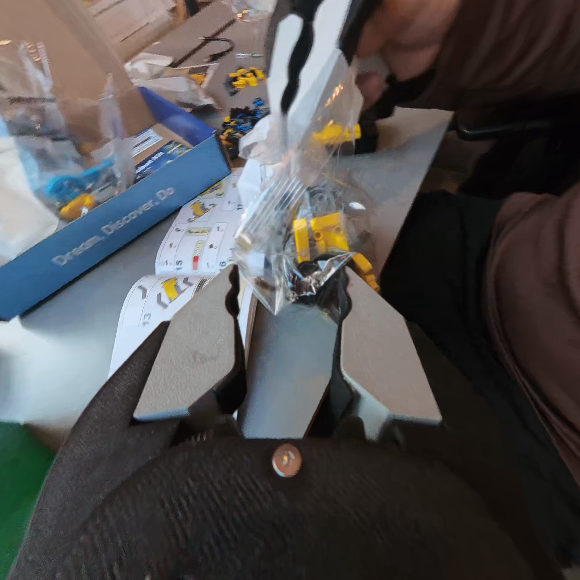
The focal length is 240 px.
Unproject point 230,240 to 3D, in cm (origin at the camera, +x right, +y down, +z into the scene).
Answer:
(-6.7, -5.6, 27.3)

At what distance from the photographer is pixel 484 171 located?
79.4 centimetres

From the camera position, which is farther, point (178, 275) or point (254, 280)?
point (178, 275)

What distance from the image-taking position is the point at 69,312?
10.62 inches

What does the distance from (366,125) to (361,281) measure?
29.1cm

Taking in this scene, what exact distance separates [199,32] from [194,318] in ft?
2.88

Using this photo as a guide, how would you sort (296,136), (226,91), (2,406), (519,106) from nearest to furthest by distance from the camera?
1. (296,136)
2. (2,406)
3. (519,106)
4. (226,91)

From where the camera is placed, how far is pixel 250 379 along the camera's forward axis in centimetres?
21.2

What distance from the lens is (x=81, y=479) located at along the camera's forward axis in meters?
0.05

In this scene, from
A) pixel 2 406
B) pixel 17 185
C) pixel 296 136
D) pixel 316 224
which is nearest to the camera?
pixel 316 224

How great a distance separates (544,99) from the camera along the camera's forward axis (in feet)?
0.96

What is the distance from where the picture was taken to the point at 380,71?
222 millimetres

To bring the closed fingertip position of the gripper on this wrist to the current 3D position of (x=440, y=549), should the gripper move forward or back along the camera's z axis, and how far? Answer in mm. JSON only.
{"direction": "back", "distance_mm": 113}

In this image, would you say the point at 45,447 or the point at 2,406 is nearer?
the point at 45,447

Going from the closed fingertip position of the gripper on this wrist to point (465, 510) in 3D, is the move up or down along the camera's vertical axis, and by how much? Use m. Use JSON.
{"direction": "down", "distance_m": 0.054}

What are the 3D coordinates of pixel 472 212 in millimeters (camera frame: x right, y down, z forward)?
(258, -110, 344)

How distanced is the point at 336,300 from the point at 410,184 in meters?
0.23

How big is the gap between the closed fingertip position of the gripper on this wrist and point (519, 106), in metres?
0.40

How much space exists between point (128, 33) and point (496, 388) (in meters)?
0.79

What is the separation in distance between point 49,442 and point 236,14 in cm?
90.9

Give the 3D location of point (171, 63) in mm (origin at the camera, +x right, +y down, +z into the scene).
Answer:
(-272, -519, 558)

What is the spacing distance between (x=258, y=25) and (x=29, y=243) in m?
0.72

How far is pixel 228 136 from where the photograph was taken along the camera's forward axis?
375 millimetres

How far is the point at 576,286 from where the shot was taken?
205mm

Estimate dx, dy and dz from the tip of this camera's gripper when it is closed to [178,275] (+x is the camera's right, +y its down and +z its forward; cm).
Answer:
(-12.1, -0.1, 11.3)

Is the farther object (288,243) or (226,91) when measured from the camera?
(226,91)

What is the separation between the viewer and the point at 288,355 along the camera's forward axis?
0.22 m
